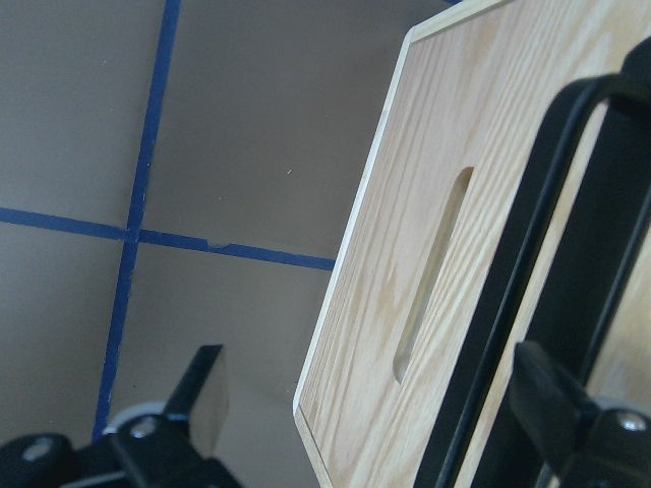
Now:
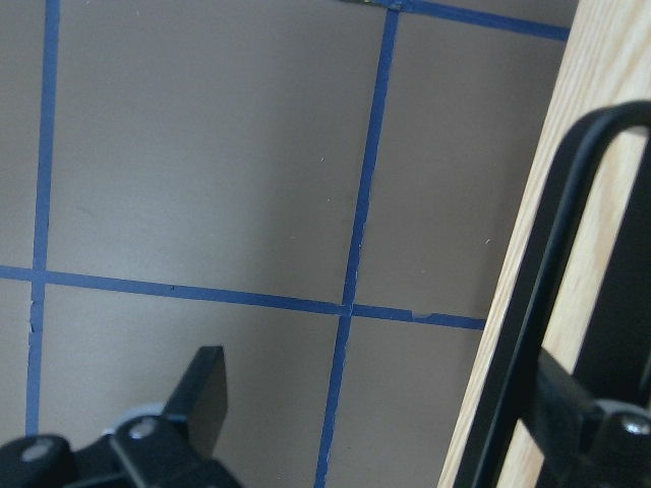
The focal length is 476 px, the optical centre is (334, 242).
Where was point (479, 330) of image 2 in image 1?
[281, 264]
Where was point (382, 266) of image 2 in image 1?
[175, 190]
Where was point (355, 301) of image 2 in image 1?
[142, 226]
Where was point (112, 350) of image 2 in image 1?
out of view
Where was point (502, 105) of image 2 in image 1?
[307, 30]
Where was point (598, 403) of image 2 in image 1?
on the gripper
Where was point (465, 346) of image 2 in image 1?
[266, 279]
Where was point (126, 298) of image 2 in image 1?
out of view
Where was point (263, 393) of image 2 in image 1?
[32, 326]
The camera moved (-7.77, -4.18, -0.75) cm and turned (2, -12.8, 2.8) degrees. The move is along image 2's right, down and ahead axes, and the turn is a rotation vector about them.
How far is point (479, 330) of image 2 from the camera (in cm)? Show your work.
Match in image 1: (281, 264)
Lens distortion: small
Corrected for the turn = (281, 264) rotated by (-2, 12.8, -2.8) degrees = (389, 281)
Shift in x = 389 − 479 = -90 px
Pixels from centre = 389 − 334 = 55 px
Depth = (focal length × move right − pixels from centre × move ahead) ÷ shift = (476 × (-7.77) − 55 × (-0.75)) ÷ (-90) = (-3698.52 − (-41.25)) ÷ (-90) = -3657.27 ÷ (-90) = 40.6 cm
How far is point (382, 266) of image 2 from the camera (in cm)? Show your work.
Match in image 1: (175, 190)
Lens distortion: small
Corrected for the turn = (175, 190) rotated by (-2, 12.8, -2.8) degrees = (285, 214)
Shift in x = 285 − 382 = -97 px
Pixels from centre = 285 − 334 = -49 px
Depth = (focal length × move right − pixels from centre × move ahead) ÷ shift = (476 × (-7.77) − (-49) × (-0.75)) ÷ (-97) = (-3698.52 − 36.75) ÷ (-97) = -3735.27 ÷ (-97) = 38.5 cm
